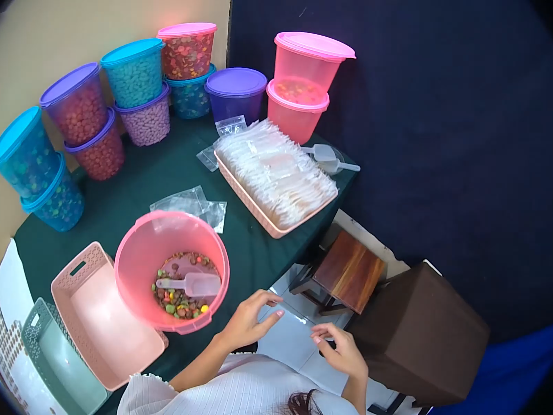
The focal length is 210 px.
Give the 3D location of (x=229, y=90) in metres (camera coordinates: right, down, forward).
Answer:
(-0.154, -0.392, 0.620)

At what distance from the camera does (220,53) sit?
78.6cm

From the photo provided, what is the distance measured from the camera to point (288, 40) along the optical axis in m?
0.429

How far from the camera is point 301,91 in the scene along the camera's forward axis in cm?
61.1

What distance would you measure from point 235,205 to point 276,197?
0.140 metres

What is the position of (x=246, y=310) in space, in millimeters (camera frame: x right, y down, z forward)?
(-45, 160, 299)

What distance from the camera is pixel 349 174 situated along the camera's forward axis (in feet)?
2.335

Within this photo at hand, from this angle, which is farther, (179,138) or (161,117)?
(179,138)

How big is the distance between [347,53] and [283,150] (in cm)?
33.6

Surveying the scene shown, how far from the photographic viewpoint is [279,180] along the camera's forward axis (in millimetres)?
530

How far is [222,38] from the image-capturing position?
28.79 inches

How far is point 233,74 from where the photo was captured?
614mm

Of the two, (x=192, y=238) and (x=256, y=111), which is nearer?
(x=192, y=238)

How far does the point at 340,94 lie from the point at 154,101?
62.8 centimetres

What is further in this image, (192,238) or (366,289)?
(366,289)

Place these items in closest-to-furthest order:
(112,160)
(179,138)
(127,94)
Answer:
(127,94), (112,160), (179,138)

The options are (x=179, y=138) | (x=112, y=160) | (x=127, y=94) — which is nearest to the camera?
(x=127, y=94)

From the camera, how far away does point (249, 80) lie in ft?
2.066

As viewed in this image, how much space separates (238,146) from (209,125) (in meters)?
0.262

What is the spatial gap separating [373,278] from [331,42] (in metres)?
0.941

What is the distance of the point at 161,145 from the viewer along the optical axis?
0.668 m

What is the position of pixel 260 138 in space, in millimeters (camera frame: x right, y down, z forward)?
(-44, -195, 581)

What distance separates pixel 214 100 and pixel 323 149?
0.403m
